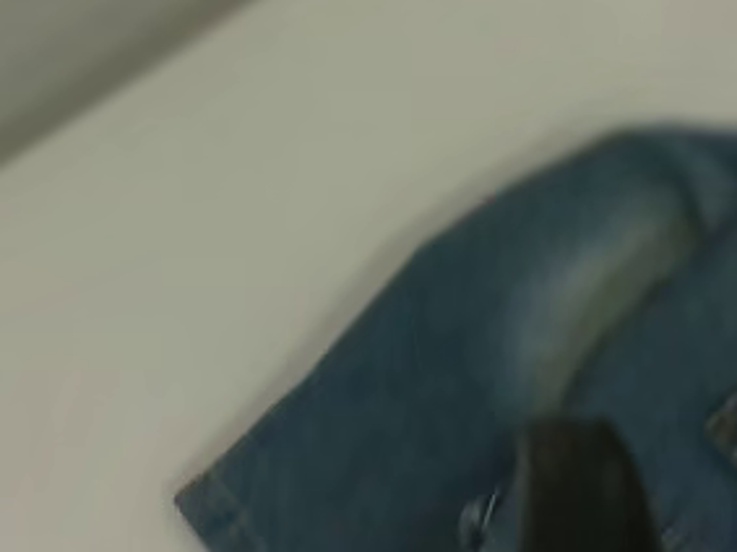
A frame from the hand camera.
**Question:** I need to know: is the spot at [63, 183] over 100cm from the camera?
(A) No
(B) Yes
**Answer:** (A) No

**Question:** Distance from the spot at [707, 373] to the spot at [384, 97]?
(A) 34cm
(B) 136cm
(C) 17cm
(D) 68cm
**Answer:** (C) 17cm

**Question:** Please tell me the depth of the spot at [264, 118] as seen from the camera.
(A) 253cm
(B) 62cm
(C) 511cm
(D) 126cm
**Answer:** (B) 62cm

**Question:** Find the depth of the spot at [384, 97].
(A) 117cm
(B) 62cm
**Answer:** (B) 62cm

